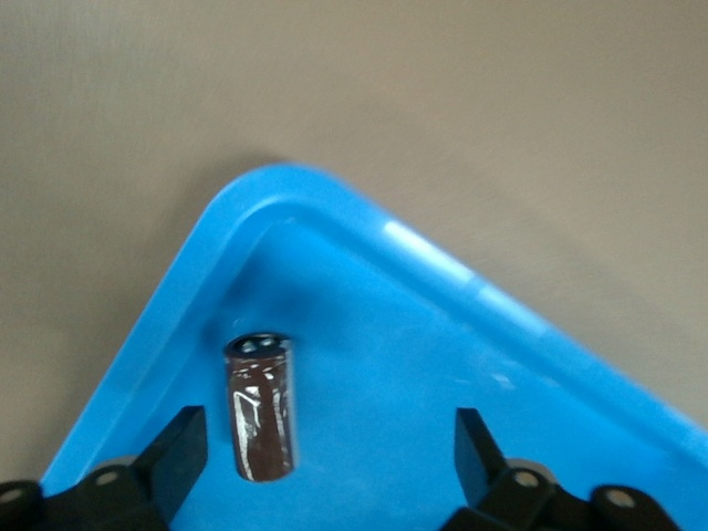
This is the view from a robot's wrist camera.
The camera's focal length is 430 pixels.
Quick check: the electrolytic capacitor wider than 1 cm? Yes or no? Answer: yes
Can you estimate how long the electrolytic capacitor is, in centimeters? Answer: 6.0 cm
